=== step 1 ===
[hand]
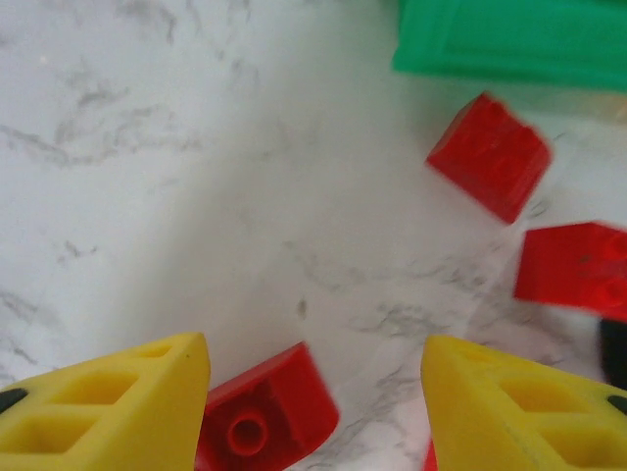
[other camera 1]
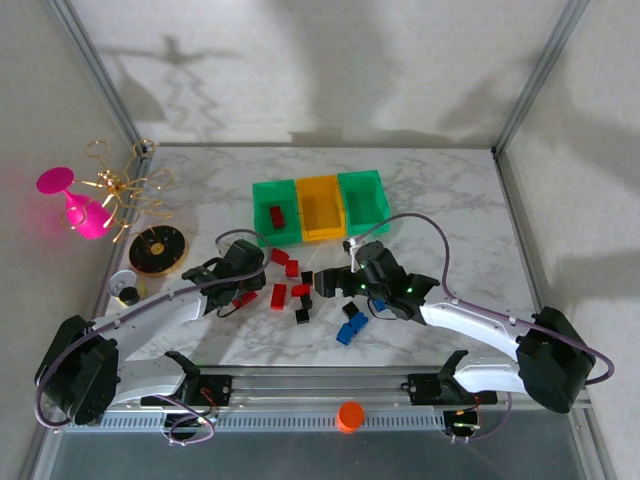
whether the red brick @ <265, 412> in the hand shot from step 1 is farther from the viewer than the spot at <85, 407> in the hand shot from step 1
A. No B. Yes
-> B. Yes
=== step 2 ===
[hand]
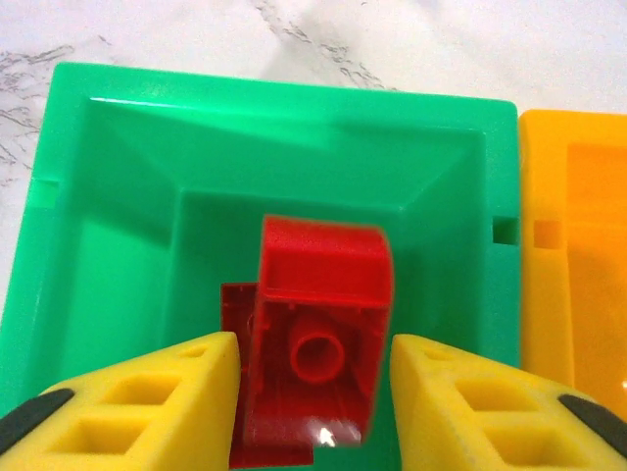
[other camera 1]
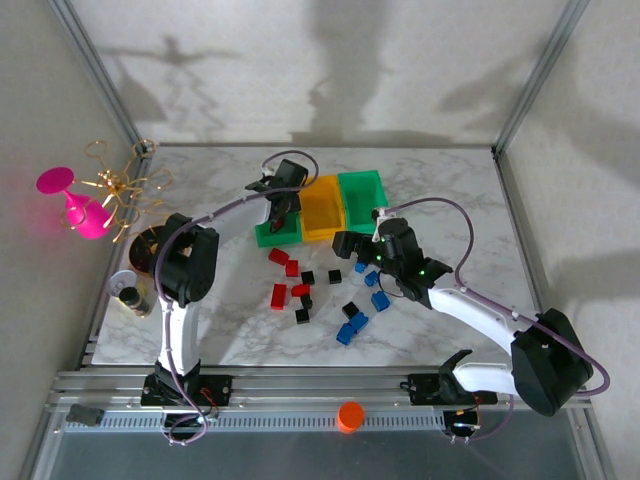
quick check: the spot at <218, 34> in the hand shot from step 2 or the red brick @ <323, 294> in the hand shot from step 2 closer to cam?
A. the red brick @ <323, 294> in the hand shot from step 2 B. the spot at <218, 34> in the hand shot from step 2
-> A. the red brick @ <323, 294> in the hand shot from step 2
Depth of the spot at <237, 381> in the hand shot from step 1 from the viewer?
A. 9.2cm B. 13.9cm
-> B. 13.9cm
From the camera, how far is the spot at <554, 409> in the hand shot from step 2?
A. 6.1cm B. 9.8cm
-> A. 6.1cm
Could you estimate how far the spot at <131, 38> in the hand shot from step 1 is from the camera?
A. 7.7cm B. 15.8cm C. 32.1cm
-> B. 15.8cm
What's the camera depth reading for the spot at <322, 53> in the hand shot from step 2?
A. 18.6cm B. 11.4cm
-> A. 18.6cm
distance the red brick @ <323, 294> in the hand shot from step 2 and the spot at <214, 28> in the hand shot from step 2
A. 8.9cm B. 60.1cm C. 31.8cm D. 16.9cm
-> D. 16.9cm
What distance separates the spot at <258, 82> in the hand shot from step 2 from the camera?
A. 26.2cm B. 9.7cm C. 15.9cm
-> B. 9.7cm
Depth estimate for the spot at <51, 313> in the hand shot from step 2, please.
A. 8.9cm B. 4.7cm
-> A. 8.9cm
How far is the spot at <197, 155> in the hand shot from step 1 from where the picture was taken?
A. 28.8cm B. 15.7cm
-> B. 15.7cm
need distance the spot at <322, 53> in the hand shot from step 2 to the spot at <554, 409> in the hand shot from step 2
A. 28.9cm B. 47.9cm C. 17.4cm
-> C. 17.4cm
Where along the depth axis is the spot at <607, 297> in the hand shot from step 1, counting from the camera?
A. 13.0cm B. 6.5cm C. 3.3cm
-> A. 13.0cm
